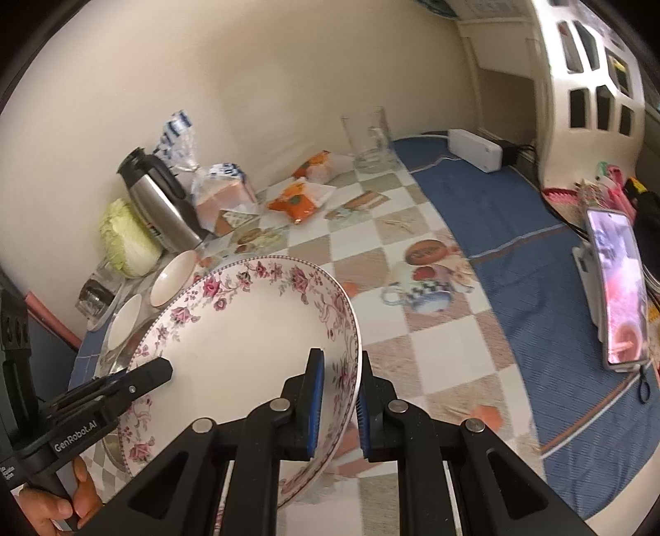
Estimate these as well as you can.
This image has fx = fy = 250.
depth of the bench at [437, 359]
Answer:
About 0.206 meters
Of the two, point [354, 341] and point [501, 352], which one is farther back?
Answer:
Point [501, 352]
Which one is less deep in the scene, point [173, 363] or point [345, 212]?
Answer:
Point [173, 363]
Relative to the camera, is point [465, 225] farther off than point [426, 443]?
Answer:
Yes
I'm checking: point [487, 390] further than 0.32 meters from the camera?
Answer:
No
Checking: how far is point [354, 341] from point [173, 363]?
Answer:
About 0.154 meters
